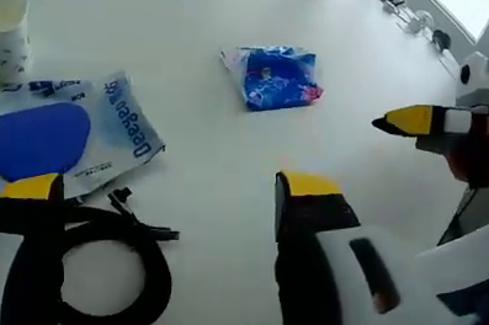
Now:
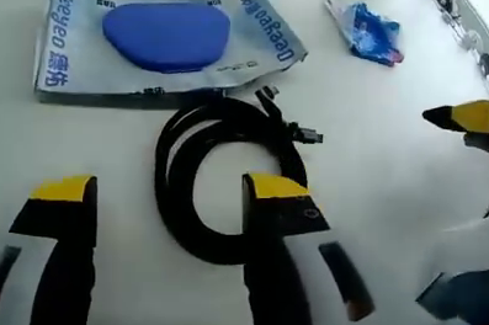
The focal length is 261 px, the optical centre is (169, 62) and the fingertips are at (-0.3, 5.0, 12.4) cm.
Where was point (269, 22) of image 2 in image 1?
[126, 115]
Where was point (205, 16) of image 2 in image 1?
[65, 117]
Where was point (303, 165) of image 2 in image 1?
[165, 259]
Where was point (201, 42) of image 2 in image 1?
[59, 148]
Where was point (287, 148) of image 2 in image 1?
[148, 245]
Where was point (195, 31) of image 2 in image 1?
[54, 137]
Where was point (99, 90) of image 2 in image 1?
out of view
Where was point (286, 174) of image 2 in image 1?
[148, 267]
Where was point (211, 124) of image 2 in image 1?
[77, 225]
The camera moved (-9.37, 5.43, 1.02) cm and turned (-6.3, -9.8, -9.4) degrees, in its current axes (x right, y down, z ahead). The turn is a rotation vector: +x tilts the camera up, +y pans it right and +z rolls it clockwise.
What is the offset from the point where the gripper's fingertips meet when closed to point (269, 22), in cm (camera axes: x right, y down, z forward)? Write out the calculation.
Same point in image 1: (126, 115)
Lens distortion: too large to triangulate
Depth by eye ≈ 22.4 cm
Right of the camera ≈ 9.1 cm
Down from the camera ≈ -3.6 cm
From the fingertips = (right, down, depth) - fingertips = (9.1, -3.6, 22.4) - (-0.3, 5.0, 12.4) = (9.4, -8.6, 10.0) cm
Is that point where the fingertips would close? no
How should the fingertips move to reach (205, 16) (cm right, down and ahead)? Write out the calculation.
Same point in image 1: (65, 117)
Lens distortion: too large to triangulate
Depth by eye ≈ 23.1 cm
Right of the camera = (x - centre x) * depth / focal length = (205 - 169) * 23.1 / 261 = 3.2 cm
Down from the camera = (y - centre y) * depth / focal length = (16 - 62) * 23.1 / 261 = -4.1 cm
From the fingertips = (right, down, depth) - fingertips = (3.2, -4.1, 23.1) - (-0.3, 5.0, 12.4) = (3.5, -9.1, 10.7) cm
Is that point where the fingertips would close? no
